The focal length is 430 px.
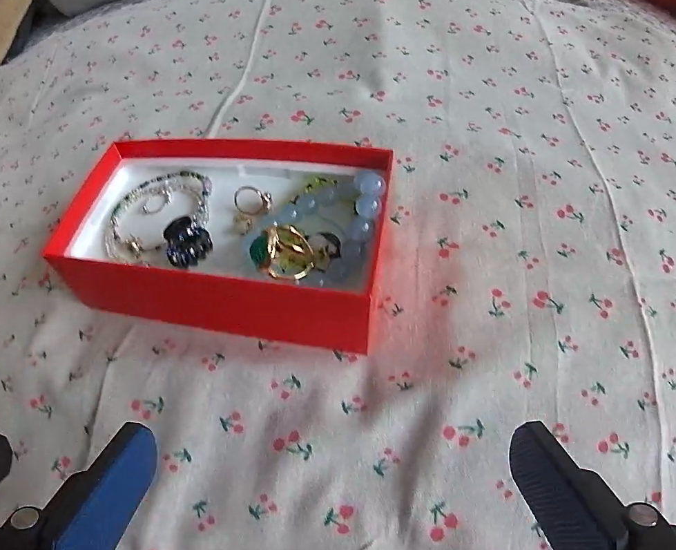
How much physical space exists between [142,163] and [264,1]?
11.37 inches

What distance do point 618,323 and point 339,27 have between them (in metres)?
0.362

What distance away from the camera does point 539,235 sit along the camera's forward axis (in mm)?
245

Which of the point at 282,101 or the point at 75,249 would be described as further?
the point at 282,101

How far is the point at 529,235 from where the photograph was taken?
24.6 cm

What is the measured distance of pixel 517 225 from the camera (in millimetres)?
252

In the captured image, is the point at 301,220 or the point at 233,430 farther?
the point at 301,220

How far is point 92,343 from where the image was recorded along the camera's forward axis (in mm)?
223

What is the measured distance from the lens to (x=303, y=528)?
0.163 metres

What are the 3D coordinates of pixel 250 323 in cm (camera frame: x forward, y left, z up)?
(20.8, 4.4, -2.4)

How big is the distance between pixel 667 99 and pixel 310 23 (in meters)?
0.379

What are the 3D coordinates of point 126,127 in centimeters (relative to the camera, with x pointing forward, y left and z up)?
(34.0, 19.4, 13.9)

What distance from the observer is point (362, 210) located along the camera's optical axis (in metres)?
0.194

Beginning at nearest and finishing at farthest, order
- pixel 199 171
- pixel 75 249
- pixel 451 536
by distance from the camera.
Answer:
pixel 451 536, pixel 75 249, pixel 199 171

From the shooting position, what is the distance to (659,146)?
0.286 meters

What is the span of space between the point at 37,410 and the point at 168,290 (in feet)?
0.396

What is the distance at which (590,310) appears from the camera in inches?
8.26
